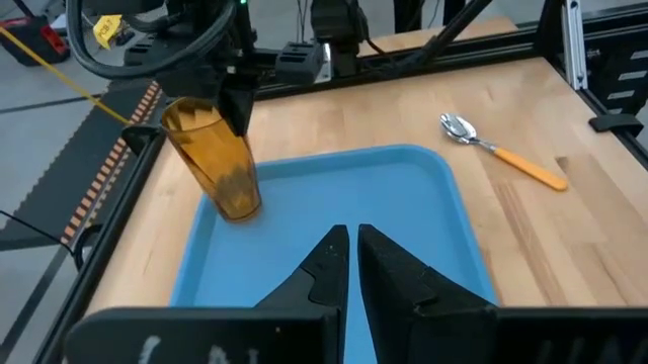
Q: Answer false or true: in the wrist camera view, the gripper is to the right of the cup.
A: true
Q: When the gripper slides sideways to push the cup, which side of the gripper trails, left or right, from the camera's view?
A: right
